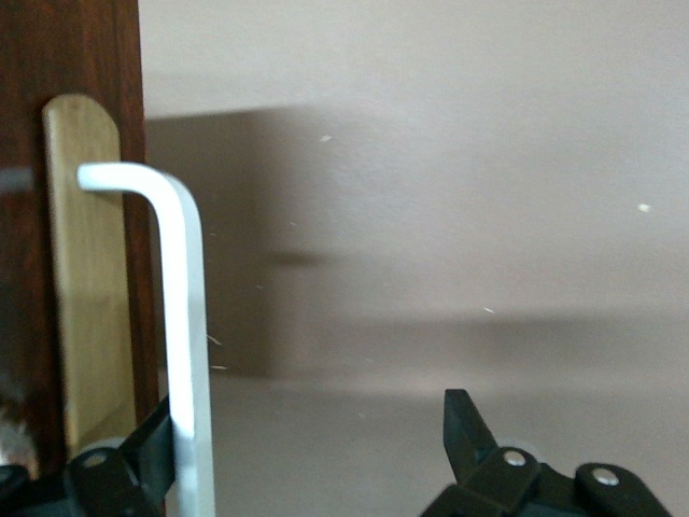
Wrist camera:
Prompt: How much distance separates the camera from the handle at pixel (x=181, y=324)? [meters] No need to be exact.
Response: around 0.12 m

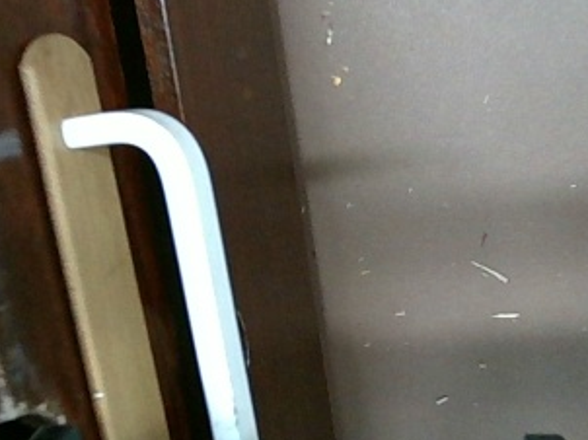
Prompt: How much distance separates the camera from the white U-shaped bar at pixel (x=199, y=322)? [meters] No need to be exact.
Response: around 0.19 m

